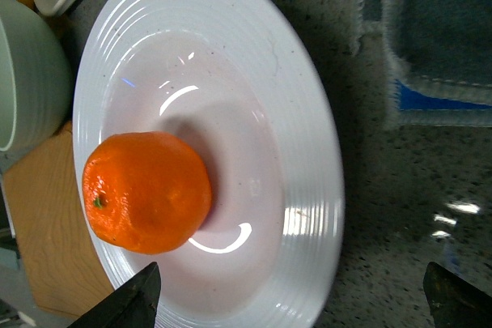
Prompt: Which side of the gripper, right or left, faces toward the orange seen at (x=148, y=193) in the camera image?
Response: Left.

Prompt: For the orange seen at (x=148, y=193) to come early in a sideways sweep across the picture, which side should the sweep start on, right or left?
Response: Left.

